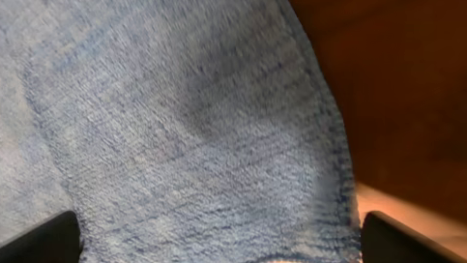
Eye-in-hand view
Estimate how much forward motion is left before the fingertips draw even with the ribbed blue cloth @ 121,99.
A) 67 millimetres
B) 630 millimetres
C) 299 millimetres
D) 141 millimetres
A
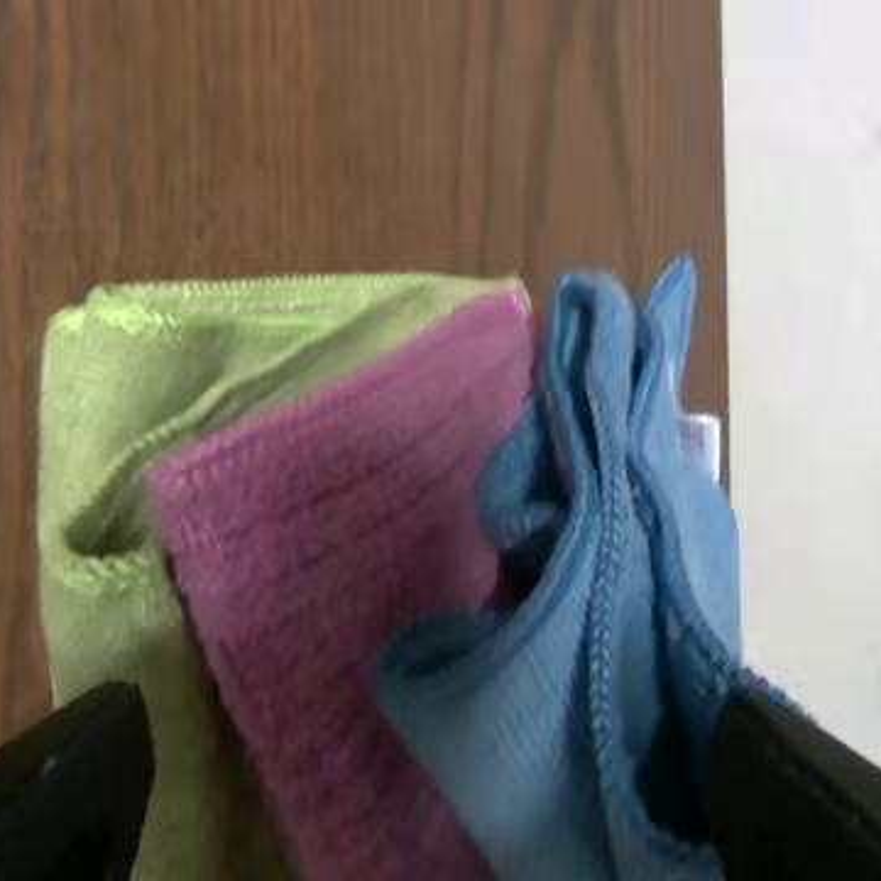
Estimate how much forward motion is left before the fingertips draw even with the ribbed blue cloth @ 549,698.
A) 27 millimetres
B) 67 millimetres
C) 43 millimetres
A
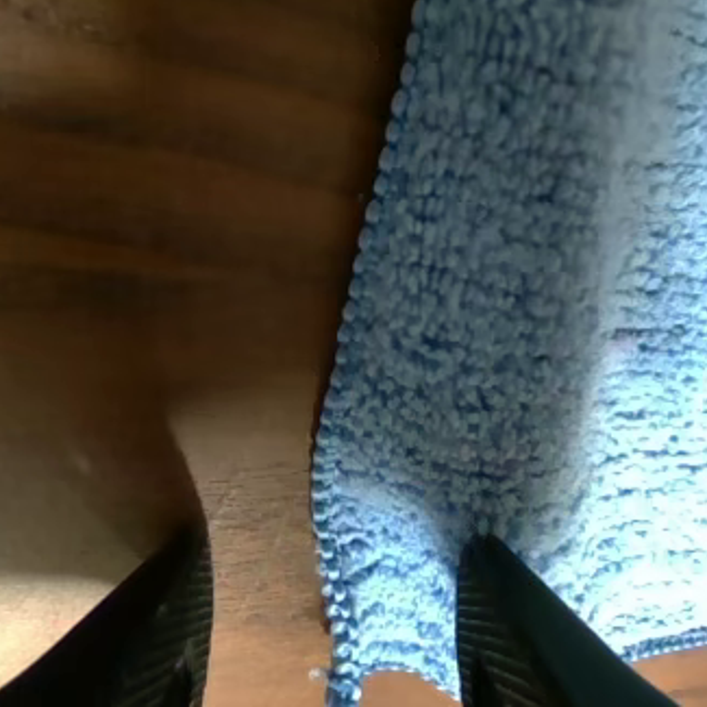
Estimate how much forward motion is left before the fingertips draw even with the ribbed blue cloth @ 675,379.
19 millimetres
